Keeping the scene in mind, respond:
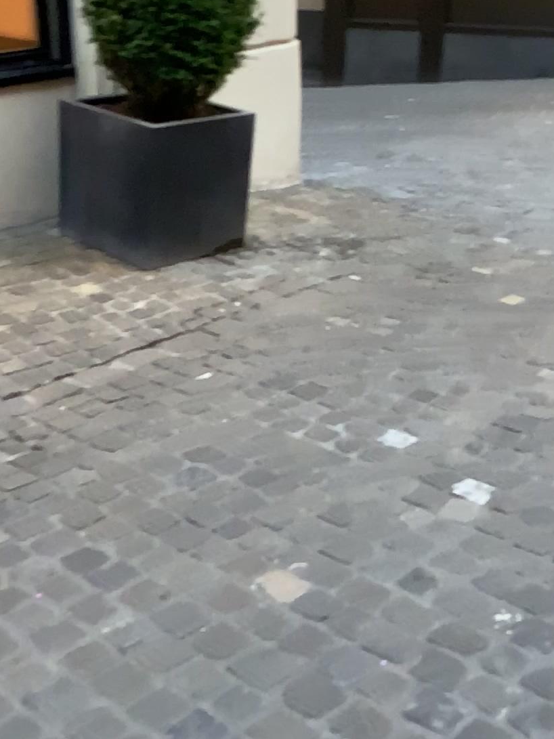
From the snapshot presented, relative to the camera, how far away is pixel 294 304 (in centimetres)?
404

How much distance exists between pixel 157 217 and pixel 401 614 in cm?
259

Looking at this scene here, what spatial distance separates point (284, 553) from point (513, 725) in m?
0.68

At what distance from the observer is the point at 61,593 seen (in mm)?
2259

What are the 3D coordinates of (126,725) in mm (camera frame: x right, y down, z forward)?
(-255, 602, 1884)

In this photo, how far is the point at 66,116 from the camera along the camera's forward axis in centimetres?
428

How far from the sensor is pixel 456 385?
10.8 feet

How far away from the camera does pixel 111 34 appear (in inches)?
161

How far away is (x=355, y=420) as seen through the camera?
9.99 ft

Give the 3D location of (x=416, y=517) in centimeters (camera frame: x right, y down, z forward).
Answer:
(32, 34, 253)

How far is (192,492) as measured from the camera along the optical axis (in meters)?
2.66

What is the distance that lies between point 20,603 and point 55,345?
5.03ft

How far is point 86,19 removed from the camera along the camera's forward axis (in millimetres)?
4137

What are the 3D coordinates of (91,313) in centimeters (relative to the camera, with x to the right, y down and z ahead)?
(-68, -20, 391)

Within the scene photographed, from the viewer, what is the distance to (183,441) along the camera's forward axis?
2941 mm
